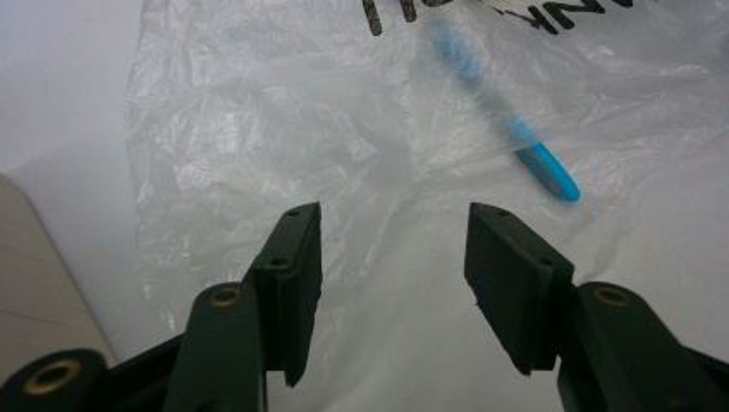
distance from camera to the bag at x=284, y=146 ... 19 centimeters
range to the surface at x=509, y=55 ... 21 centimeters
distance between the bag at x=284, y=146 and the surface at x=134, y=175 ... 8 centimeters
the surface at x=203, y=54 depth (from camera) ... 22 centimeters
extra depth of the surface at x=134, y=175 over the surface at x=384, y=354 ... 4 centimeters
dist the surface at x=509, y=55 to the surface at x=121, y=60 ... 23 centimeters
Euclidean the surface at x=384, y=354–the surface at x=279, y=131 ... 12 centimeters
